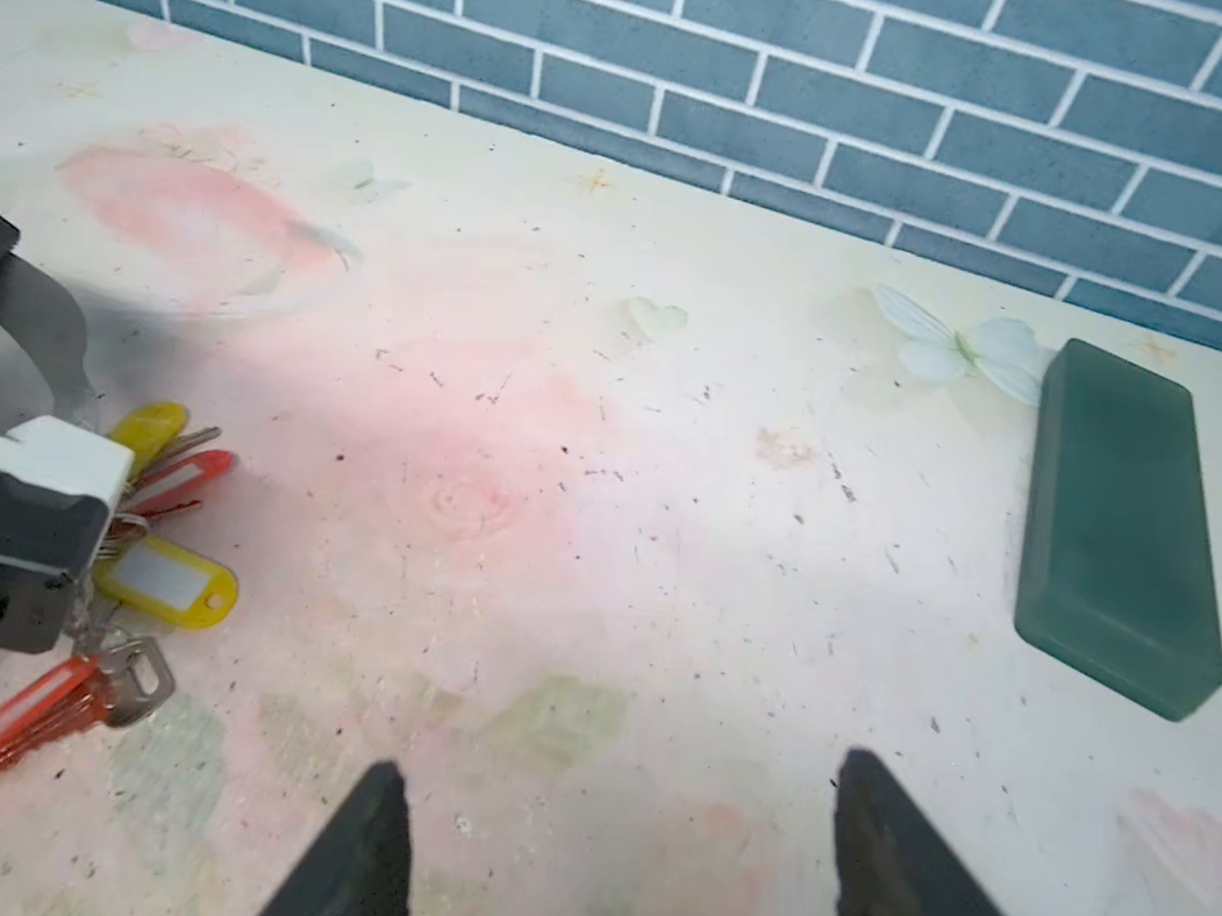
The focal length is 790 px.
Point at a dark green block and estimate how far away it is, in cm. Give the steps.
Location: (1115, 577)
Edge pixels: (1027, 518), (1209, 540)
Size in pixels = sqrt((1209 - 1027)^2 + (540 - 518)^2) = 183 px
Real size ≈ 7.9 cm
Distance = focal length * real size / size in pixels = 790 * 7.9 / 183 = 34.1 cm
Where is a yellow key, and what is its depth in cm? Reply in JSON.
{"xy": [154, 426], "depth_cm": 31.3}
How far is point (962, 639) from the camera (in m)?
0.318
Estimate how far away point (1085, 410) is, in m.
0.400
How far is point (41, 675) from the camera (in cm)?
24.5
